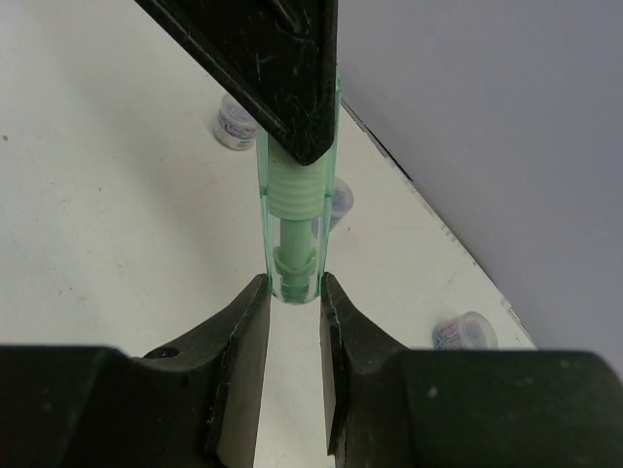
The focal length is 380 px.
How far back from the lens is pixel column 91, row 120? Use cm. 45.0
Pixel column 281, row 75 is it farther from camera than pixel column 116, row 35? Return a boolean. False
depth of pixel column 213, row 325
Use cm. 9.4
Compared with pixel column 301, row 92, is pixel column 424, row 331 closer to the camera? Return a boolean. False
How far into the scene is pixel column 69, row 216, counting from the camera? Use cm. 38.2
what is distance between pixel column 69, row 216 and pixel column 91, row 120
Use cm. 13.8
